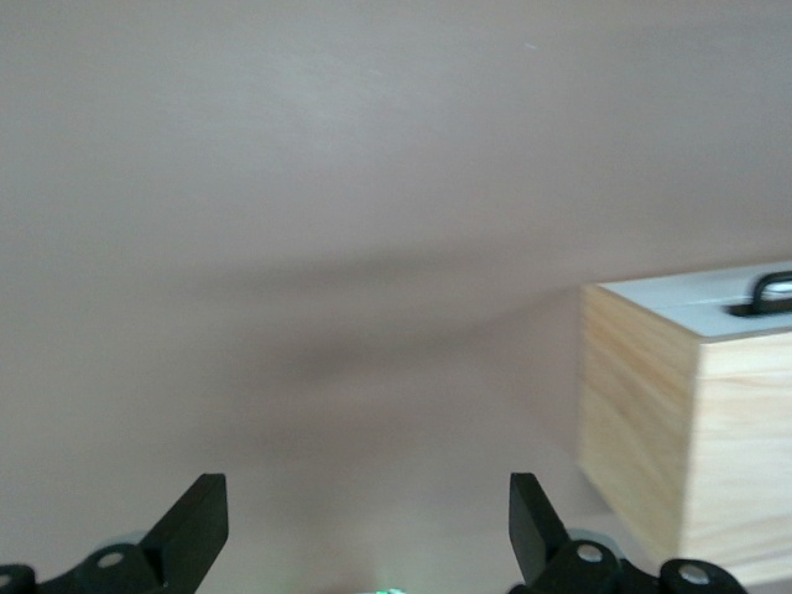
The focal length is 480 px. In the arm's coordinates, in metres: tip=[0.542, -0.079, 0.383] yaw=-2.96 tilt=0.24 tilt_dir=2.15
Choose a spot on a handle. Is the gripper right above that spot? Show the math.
Handle: at (770, 292)
Where the gripper would land: (356, 254)
Gap right in the image ~ 0.364 m
Gap up in the image ~ -0.018 m
Image right, in the arm's axes = (cos(yaw), sin(yaw)) = (cos(-2.96), sin(-2.96)) = (-0.984, -0.181)
Image up, in the arm's axes = (-sin(yaw), cos(yaw)) = (0.181, -0.984)
Move = gap right * image right + gap up * image up = 0.364 * (-0.984, -0.181) + (-0.018) * (0.181, -0.984) = (-0.361, -0.048) m
New position = tip + move = (0.542, -0.079) + (-0.361, -0.048) = (0.181, -0.127) m
Distance to move = sqrt((-0.361)**2 + (-0.048)**2) = 0.364 m
Lined up (within 0.02 m)? 0.364 >= 0.02, so no
